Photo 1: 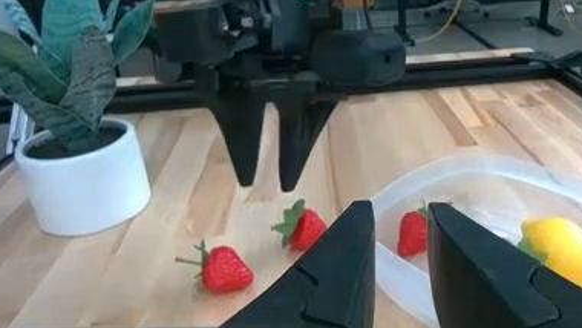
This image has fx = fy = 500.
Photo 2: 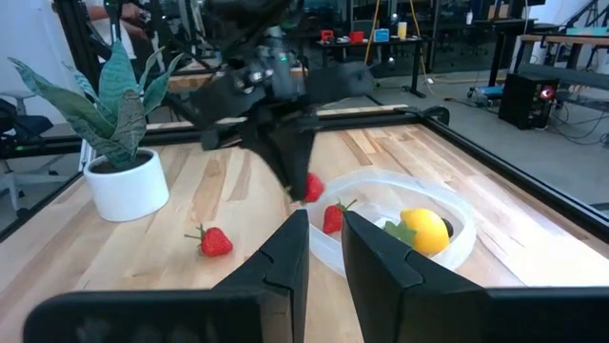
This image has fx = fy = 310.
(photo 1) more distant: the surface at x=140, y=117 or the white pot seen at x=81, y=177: The surface at x=140, y=117.
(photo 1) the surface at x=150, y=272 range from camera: 40.8 cm.
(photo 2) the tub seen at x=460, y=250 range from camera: 28.6 cm.
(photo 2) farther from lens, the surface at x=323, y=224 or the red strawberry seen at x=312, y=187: The surface at x=323, y=224.
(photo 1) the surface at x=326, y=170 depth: 51.9 cm.
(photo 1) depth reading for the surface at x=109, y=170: 45.8 cm.
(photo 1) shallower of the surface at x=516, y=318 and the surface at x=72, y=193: The surface at x=516, y=318.
